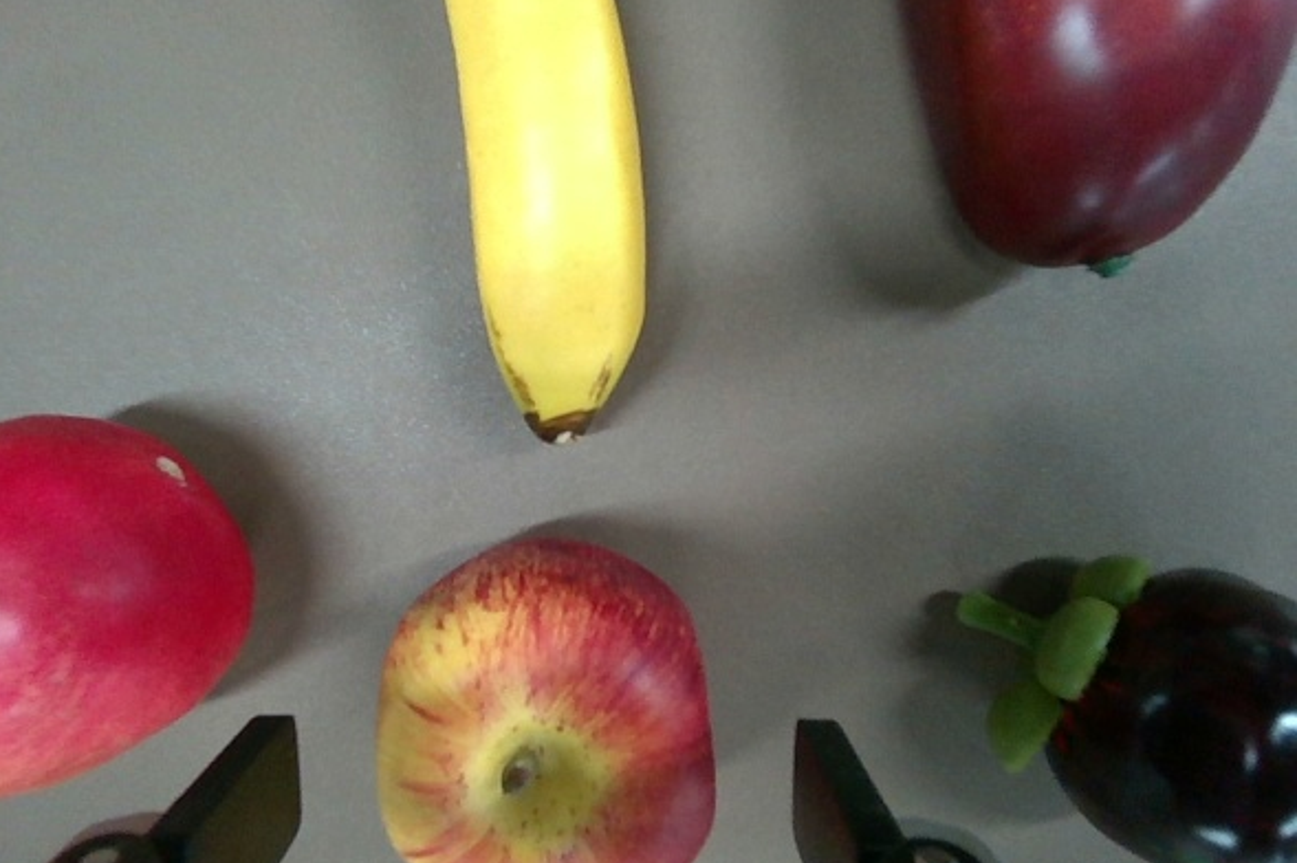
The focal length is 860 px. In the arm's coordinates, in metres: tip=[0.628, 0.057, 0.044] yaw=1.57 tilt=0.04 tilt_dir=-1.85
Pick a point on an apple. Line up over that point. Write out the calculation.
Apple: pixel (545, 756)
Going straight down, the gripper lands at: (545, 767)
Gap right in the image ~ 0.001 m
Gap up in the image ~ 0.006 m
Image right, in the arm's axes = (cos(yaw), sin(yaw)) = (cos(1.57), sin(1.57)) = (0.001, 1.000)
Image up, in the arm's axes = (-sin(yaw), cos(yaw)) = (-1.000, 0.001)
Move = gap right * image right + gap up * image up = 0.001 * (0.001, 1.000) + 0.006 * (-1.000, 0.001) = (-0.006, 0.001) m
Goal = tip + move = (0.628, 0.057) + (-0.006, 0.001) = (0.622, 0.058) m
Length of the move = sqrt((-0.006)**2 + 0.001**2) = 0.006 m
Already lined up (within 0.02 m)? 0.006 < 0.02, so yes
